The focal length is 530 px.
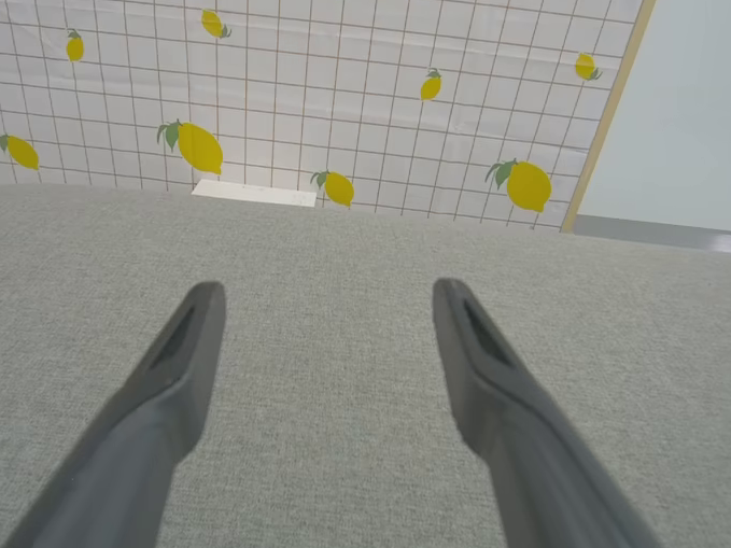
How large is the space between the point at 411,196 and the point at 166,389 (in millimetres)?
923

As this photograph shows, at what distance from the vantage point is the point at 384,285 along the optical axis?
0.343 metres

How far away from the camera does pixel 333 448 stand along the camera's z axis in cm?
23.3

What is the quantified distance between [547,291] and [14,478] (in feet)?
1.057

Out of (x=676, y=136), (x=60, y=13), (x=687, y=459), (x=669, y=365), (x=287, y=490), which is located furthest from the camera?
(x=676, y=136)

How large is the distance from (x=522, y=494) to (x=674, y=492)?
0.702 feet

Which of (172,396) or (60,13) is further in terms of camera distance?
(60,13)

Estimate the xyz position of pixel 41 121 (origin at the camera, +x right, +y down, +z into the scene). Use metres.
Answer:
(-0.592, -0.282, 0.886)

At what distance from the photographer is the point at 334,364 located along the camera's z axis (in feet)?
0.903

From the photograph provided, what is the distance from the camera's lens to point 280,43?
2.702 feet

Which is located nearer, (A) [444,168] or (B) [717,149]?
(A) [444,168]

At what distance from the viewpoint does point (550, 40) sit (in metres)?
0.830

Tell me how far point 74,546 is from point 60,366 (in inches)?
9.09

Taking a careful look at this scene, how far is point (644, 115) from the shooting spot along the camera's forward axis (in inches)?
42.64

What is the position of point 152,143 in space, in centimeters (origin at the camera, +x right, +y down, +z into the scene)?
(-39.0, -24.1, 91.5)

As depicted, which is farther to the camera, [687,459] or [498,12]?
[498,12]

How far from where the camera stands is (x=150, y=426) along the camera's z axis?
0.071 m

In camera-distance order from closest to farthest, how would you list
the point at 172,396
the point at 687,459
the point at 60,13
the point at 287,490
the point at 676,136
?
the point at 172,396 → the point at 287,490 → the point at 687,459 → the point at 60,13 → the point at 676,136

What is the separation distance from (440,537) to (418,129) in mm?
785

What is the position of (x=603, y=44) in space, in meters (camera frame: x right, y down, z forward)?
(0.368, -0.357, 0.836)

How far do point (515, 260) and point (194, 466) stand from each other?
279 mm

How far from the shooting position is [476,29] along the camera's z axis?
820 millimetres

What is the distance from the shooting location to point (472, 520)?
0.706 feet
